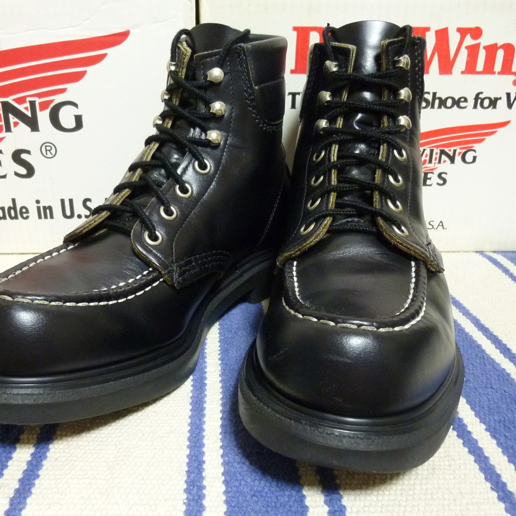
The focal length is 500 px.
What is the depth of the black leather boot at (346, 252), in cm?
31.1
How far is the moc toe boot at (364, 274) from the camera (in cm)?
31.1
